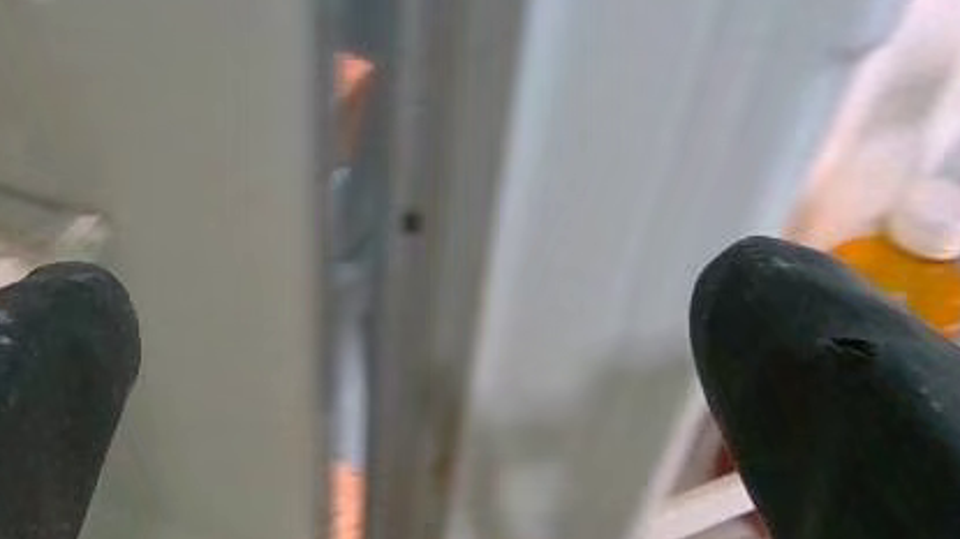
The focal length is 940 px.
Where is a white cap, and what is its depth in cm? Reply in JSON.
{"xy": [940, 216], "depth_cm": 36.4}
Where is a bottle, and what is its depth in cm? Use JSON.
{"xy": [910, 262], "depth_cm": 36.8}
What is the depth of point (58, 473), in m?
0.08
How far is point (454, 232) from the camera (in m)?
0.32
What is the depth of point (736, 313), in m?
0.09
